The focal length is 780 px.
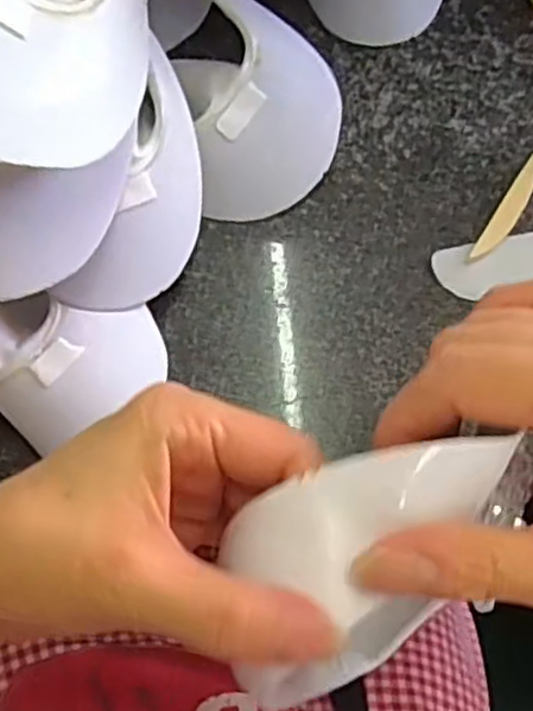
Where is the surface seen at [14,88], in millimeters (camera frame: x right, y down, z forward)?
(-79, -84, 251)

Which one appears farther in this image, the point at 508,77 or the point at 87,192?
the point at 508,77

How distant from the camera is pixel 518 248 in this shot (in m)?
0.402

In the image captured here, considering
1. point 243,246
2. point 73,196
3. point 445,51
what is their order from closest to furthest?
1. point 73,196
2. point 243,246
3. point 445,51

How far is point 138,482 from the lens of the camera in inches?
8.33

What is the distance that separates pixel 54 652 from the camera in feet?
1.410

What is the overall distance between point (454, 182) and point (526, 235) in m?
0.046

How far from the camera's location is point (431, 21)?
44.5cm

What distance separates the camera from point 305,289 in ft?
1.291

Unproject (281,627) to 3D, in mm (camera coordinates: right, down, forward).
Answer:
(4, 67, 190)

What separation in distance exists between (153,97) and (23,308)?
0.341ft

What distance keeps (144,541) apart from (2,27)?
16.9cm

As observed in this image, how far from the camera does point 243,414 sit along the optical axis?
223 millimetres

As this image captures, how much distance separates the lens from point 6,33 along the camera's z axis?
0.253m

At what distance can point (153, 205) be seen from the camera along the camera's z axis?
359 millimetres

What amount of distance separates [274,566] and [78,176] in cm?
16.9

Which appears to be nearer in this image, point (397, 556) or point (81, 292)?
point (397, 556)

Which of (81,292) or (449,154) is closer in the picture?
(81,292)

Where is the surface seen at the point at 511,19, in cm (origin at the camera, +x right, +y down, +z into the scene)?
(13.5, -18.5, 44.9)

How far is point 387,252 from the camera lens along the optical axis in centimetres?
40.2

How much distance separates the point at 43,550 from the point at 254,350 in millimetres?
200

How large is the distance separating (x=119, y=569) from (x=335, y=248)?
0.806 ft

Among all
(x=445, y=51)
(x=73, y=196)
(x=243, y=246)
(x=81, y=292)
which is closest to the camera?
(x=73, y=196)
